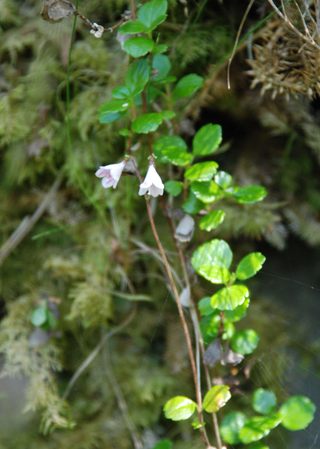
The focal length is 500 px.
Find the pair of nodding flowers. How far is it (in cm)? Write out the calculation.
Position in the image: (145, 186)
Edge pixels: (96, 171), (164, 186)
Span in pixels = sqrt((164 - 96)**2 + (186 - 171)**2) = 70 px
Real span ~ 2.0 cm
Depth = focal length * real span / span in pixels = 500 * 2.0 / 70 = 14.3 cm
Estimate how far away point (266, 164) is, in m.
0.194
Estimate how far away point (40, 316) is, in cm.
18.0
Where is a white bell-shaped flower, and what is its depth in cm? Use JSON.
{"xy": [151, 183], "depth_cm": 13.9}
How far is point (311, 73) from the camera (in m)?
0.160
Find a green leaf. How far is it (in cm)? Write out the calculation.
Position in the image: (257, 428)
Edge pixels: (239, 438), (279, 417)
Span in pixels = sqrt((279 - 239)**2 + (438 - 417)**2) = 45 px
Real span ~ 1.3 cm
Depth = focal length * real span / span in pixels = 500 * 1.3 / 45 = 14.4 cm
